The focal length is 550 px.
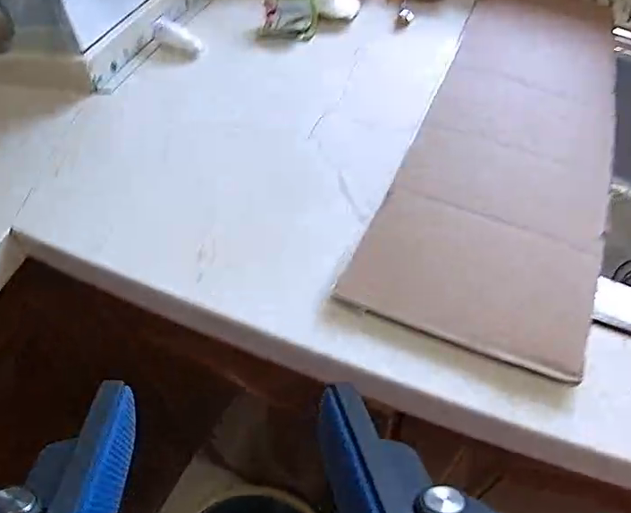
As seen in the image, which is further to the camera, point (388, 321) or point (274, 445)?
point (274, 445)

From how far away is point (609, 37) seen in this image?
0.522m

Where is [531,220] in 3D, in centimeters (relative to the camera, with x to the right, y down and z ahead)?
(15.6, -2.5, 37.2)

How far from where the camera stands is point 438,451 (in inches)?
16.87

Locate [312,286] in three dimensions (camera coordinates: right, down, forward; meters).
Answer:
(-0.002, 0.020, 0.362)

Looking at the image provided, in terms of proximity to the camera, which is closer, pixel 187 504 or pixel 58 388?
pixel 58 388

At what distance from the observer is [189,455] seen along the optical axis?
99.7 centimetres

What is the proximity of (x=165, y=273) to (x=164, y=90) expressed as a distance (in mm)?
230

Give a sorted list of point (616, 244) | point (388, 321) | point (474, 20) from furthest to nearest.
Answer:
point (616, 244) → point (474, 20) → point (388, 321)

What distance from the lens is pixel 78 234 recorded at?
0.405 m

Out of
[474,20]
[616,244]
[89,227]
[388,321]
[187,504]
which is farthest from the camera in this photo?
[187,504]

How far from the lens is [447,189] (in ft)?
1.296

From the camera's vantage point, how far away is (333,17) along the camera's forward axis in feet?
1.852

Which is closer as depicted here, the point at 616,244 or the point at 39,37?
the point at 39,37

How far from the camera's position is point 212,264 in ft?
1.245

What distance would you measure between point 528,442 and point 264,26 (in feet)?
1.613

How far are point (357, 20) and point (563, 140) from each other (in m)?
0.272

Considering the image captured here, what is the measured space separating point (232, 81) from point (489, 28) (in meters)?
0.280

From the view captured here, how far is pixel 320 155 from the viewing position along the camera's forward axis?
0.437m

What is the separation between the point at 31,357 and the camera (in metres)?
0.505

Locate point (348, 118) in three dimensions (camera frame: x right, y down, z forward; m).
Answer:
(0.030, -0.118, 0.462)

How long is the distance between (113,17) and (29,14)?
0.094 metres

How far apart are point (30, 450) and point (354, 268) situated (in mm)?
452
